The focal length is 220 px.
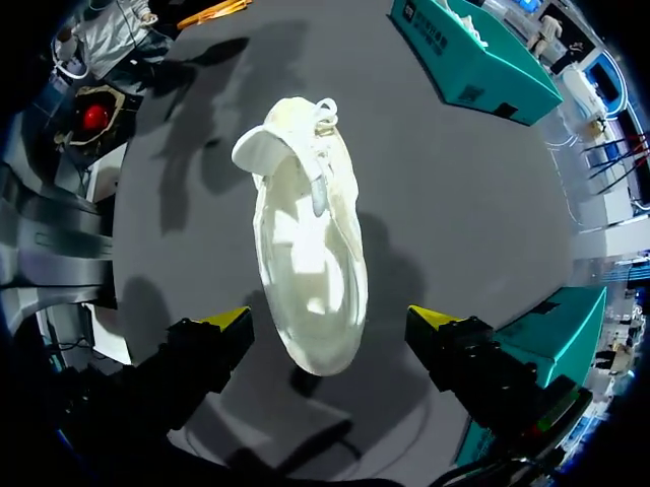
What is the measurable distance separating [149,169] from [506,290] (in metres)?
0.619

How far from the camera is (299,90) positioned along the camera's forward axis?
280mm

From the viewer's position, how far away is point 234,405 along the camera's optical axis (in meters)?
0.218

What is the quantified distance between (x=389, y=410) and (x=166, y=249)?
397 millimetres

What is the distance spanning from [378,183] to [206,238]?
0.233 m

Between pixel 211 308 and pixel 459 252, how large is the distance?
0.339m

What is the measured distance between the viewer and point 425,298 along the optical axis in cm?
24.7

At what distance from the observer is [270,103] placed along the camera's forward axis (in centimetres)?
27.5

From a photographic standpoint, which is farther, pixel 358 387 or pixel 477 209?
pixel 477 209

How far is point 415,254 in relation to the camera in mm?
253

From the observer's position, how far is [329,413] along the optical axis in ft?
0.730

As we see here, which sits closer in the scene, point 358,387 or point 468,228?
point 358,387

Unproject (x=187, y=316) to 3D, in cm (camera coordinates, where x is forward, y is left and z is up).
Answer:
(23.3, 19.1, -11.1)

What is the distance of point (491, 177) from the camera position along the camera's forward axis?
0.272 m

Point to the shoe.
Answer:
(306,255)

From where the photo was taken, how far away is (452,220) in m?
0.260

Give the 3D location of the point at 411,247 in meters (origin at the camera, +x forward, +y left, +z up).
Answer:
(0.254, -0.106, -0.016)
